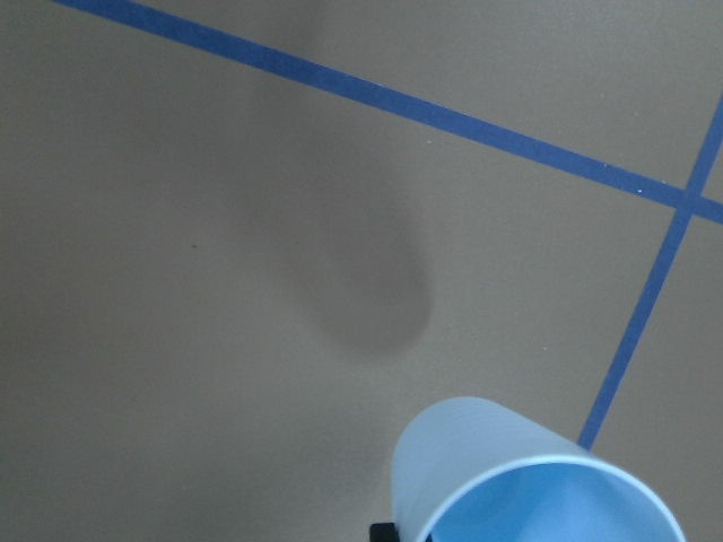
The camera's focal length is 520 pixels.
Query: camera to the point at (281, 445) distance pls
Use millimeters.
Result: 280
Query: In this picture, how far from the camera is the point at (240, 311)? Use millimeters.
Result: 261
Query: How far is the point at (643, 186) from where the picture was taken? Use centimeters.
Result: 26.7
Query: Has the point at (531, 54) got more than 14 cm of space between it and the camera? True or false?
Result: True
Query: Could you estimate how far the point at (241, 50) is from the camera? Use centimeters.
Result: 23.3
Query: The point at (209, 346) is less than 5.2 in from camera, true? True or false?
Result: False
